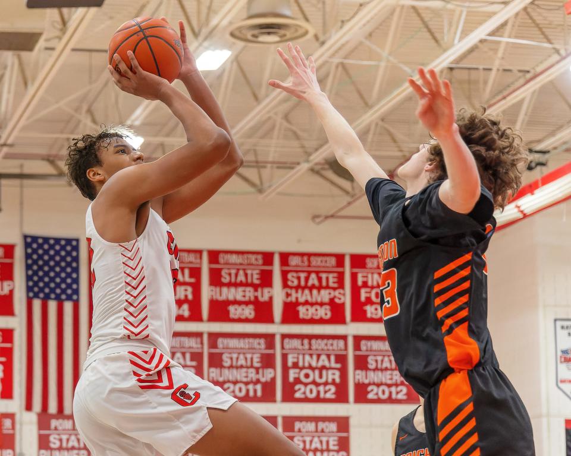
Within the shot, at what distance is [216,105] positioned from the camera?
4.25 meters

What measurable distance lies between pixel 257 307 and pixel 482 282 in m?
13.6

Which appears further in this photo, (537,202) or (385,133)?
(385,133)

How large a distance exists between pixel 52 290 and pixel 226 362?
3.18 m

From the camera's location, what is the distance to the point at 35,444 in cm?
1523

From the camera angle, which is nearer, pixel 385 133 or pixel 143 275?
pixel 143 275

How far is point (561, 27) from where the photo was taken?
12547mm

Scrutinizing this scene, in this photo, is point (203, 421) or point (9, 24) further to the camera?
point (9, 24)

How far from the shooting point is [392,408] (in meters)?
16.7

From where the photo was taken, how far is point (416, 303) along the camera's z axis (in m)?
3.16

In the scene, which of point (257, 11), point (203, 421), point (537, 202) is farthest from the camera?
point (537, 202)

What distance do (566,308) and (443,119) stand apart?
13.5m

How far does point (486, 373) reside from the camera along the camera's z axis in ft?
10.1

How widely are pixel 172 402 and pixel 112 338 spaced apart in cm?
36

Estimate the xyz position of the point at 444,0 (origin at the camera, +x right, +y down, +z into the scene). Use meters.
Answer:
(1.75, -2.50, 10.45)

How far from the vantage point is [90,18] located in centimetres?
991

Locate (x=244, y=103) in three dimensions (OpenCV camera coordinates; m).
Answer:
(-0.66, -1.98, 15.10)

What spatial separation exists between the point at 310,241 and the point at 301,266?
61 cm

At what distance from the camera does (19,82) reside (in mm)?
14430

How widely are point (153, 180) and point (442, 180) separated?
108cm

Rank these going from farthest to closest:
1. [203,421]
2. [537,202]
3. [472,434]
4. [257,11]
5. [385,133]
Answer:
1. [385,133]
2. [537,202]
3. [257,11]
4. [203,421]
5. [472,434]

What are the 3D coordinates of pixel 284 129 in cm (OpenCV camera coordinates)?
(-3, -168, 1612)

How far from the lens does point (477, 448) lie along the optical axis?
2992 mm
